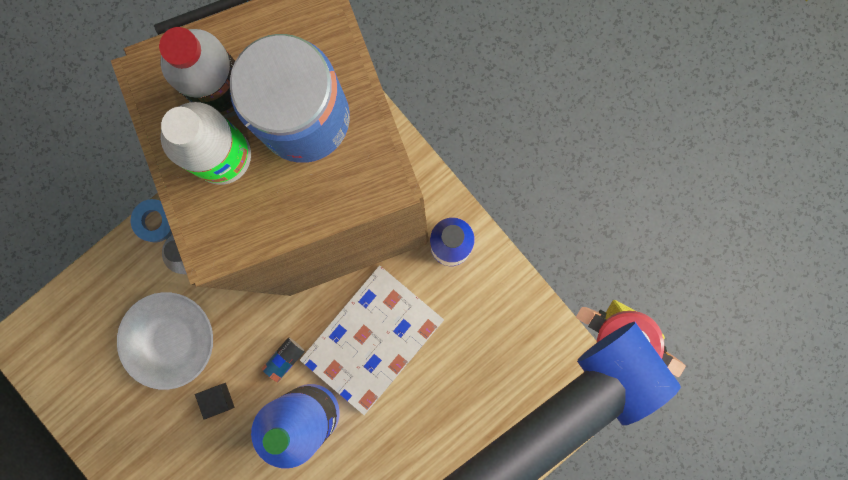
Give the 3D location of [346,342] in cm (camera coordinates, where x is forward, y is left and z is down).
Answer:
(141.8, 11.6, 15.4)

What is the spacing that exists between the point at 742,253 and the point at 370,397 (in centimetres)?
109.1

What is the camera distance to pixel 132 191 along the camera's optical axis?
2.159 meters

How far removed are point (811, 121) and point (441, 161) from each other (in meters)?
1.111

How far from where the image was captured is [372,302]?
56.00 inches

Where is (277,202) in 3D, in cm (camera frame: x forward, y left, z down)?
(88.3, 13.7, -3.5)

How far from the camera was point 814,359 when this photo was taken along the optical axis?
2.109 m

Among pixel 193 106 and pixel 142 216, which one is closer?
pixel 193 106

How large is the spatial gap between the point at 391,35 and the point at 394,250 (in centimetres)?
97.9

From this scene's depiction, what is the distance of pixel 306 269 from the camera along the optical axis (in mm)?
1118

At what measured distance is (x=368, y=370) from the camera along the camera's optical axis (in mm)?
1415

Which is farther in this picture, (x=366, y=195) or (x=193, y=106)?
(x=366, y=195)

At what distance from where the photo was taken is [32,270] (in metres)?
2.149

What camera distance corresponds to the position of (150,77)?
35.19 inches

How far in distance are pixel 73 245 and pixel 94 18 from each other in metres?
0.528

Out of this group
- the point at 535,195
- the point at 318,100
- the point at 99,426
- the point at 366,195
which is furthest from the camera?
the point at 535,195

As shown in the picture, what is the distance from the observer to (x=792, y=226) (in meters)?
2.132
